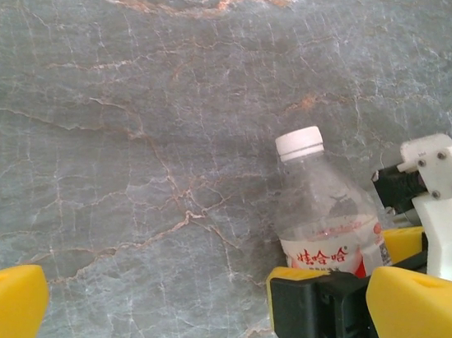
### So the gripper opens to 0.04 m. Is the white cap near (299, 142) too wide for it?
no

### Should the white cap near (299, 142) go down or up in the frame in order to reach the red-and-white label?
down

